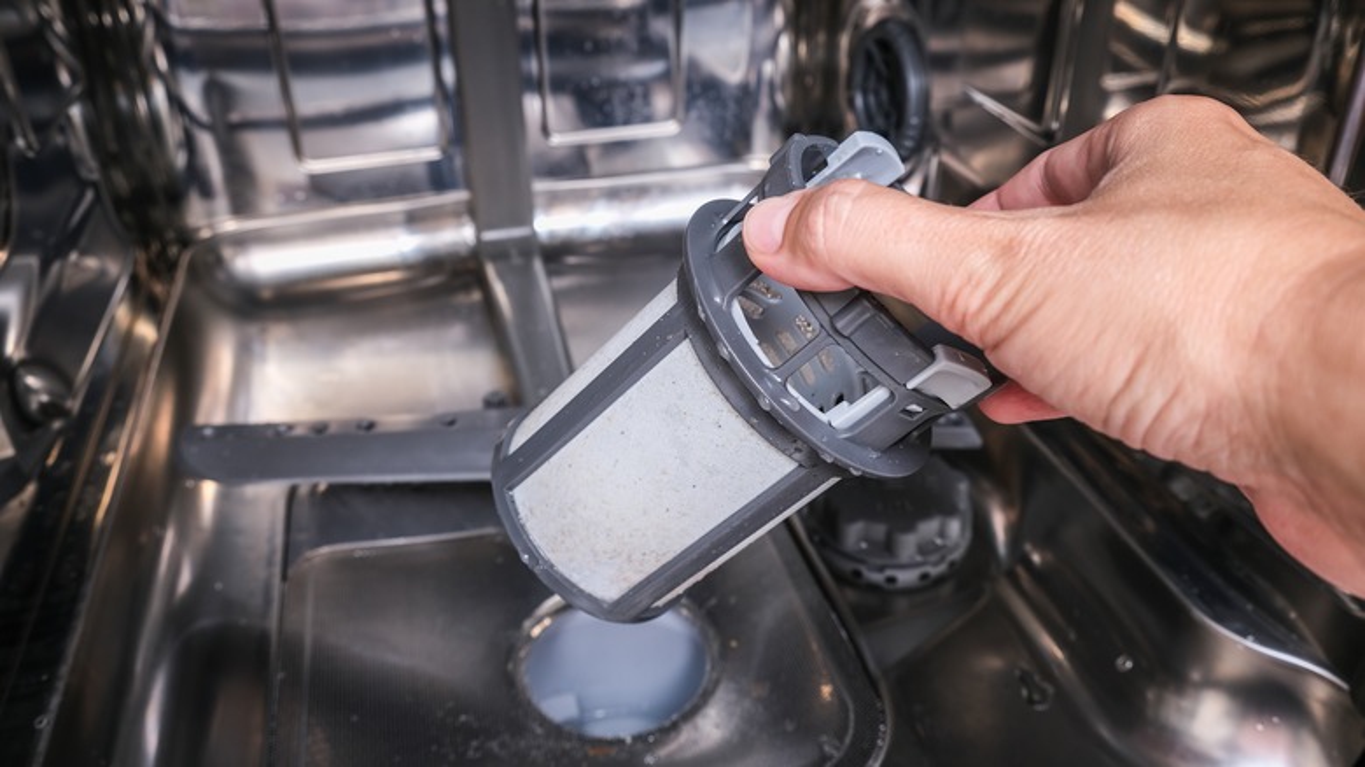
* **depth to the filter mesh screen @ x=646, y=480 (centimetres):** 39.8
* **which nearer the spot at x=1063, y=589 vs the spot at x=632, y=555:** spot at x=632, y=555
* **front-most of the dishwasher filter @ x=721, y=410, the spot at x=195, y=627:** dishwasher filter @ x=721, y=410
